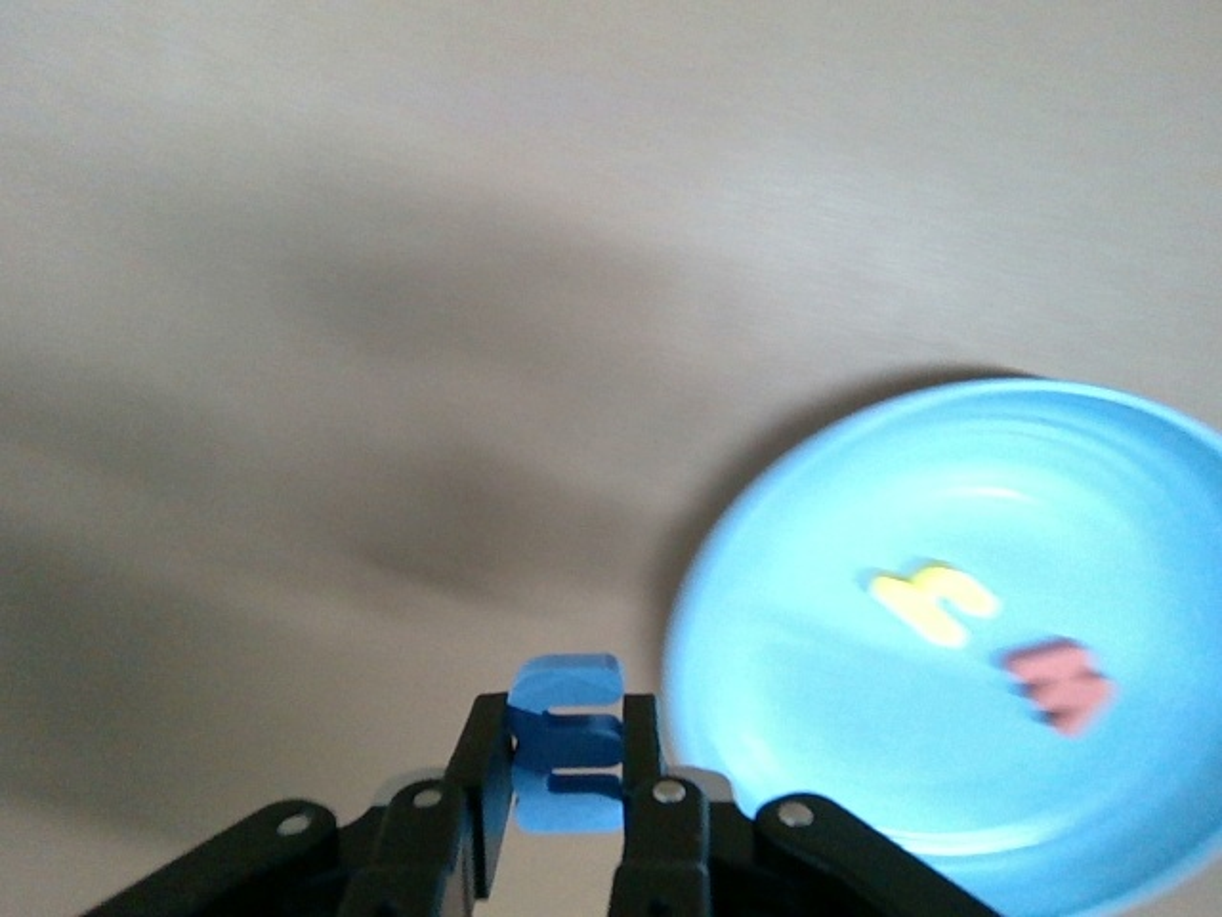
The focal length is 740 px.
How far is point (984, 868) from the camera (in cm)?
26.4
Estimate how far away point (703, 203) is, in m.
0.221
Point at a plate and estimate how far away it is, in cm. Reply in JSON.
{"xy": [841, 688], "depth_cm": 25.5}
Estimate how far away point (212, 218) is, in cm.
23.1
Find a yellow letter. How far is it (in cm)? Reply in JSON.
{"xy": [930, 597], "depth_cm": 24.3}
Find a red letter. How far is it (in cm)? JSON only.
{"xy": [1056, 682], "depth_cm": 24.5}
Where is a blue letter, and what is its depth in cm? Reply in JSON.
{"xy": [566, 742], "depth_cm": 14.6}
